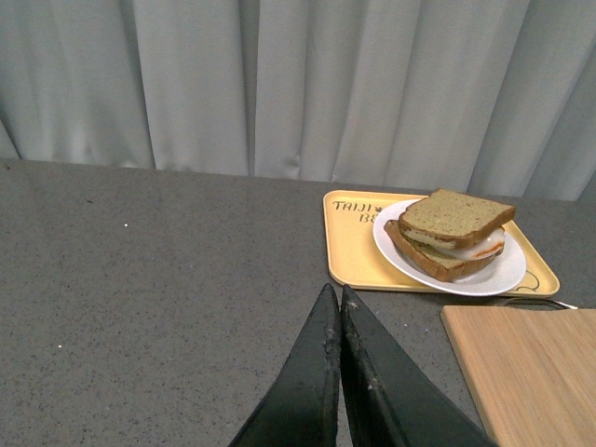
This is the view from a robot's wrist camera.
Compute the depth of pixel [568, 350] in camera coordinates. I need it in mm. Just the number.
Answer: 394
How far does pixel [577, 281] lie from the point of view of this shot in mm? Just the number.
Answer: 515
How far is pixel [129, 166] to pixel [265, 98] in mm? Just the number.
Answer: 302
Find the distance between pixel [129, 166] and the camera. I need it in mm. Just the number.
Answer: 705
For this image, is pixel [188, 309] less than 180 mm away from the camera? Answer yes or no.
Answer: No
